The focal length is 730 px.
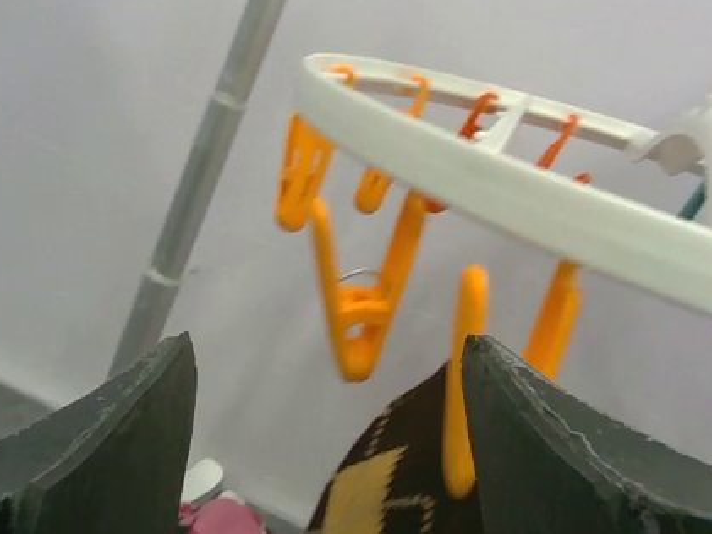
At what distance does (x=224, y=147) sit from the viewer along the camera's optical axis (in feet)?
1.386

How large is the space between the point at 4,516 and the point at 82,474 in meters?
0.018

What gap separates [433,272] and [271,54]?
237 mm

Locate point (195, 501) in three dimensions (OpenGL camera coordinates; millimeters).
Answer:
(-144, -209, -647)

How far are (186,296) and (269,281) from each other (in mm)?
84

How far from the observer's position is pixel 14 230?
27.77 inches

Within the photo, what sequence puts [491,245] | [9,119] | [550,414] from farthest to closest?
[9,119]
[491,245]
[550,414]

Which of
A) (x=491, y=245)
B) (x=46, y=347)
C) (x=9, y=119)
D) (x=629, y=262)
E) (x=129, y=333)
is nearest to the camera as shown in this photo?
(x=629, y=262)

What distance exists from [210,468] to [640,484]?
2.119ft

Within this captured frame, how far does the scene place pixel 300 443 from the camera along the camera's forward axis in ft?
2.321

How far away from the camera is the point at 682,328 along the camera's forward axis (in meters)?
0.629

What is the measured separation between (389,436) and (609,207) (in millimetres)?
98

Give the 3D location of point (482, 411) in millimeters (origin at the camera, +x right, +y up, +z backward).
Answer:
(22, -25, -127)

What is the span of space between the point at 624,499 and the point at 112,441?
60mm

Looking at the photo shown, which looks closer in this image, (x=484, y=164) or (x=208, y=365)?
(x=484, y=164)

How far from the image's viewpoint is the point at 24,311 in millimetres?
723

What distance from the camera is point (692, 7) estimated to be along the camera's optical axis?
57.1 centimetres

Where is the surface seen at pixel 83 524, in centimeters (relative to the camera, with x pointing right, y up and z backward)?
(-3.0, -2.9, -8.0)

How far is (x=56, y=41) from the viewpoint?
0.657 m

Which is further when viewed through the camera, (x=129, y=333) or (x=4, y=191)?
(x=4, y=191)

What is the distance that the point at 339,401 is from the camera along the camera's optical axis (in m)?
0.692

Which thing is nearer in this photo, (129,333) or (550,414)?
(550,414)

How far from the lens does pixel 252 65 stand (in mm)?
409
